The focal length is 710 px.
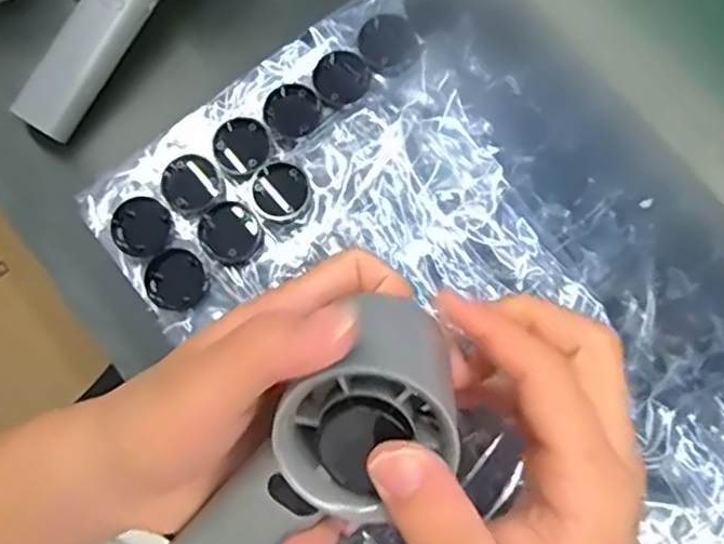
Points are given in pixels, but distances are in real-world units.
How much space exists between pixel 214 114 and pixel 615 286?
22.4 centimetres

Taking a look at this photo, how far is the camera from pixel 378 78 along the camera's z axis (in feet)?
1.21

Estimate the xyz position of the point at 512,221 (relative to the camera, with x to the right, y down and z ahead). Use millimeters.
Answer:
(76, -26, 365)

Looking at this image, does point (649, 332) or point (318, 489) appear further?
point (649, 332)

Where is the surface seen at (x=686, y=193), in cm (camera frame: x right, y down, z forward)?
(17.3, -4.3, 38.8)

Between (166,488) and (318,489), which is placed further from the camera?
(166,488)

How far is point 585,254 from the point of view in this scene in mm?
367

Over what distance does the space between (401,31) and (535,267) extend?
141 millimetres

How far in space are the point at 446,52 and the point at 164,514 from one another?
263 millimetres

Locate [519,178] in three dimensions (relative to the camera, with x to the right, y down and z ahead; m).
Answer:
(0.082, -0.049, 0.375)

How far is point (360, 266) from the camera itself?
0.28 metres

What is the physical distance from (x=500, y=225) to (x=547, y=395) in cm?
13.7

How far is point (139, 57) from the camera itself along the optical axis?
39.5cm

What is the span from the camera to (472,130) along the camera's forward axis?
374 mm

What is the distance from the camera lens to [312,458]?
23.6cm

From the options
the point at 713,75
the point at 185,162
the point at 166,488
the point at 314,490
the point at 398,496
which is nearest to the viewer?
the point at 398,496

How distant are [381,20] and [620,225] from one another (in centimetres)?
16.4

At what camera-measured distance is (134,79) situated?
40.1 centimetres

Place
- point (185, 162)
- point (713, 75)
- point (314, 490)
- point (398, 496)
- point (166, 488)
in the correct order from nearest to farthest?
point (398, 496), point (314, 490), point (166, 488), point (185, 162), point (713, 75)

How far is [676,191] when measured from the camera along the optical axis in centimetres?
38.7

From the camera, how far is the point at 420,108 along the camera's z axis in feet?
1.20

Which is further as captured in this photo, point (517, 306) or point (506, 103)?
point (506, 103)

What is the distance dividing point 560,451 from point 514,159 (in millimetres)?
185
